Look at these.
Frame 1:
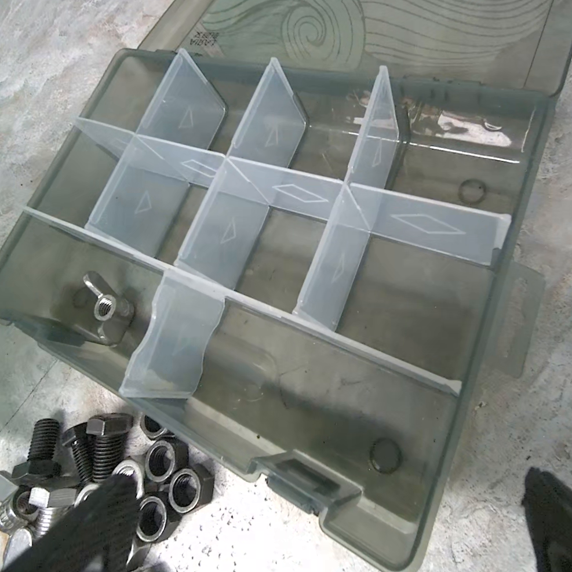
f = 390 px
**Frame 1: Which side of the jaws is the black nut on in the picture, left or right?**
left

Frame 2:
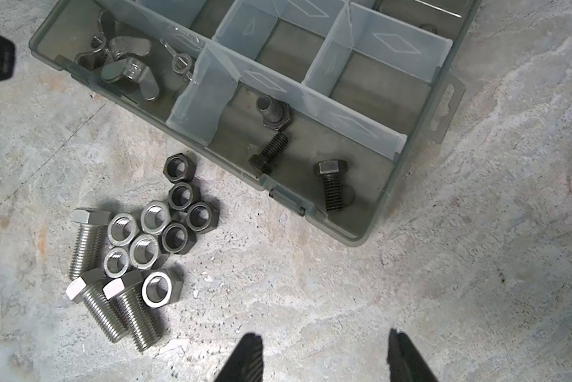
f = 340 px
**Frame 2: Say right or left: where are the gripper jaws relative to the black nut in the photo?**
right

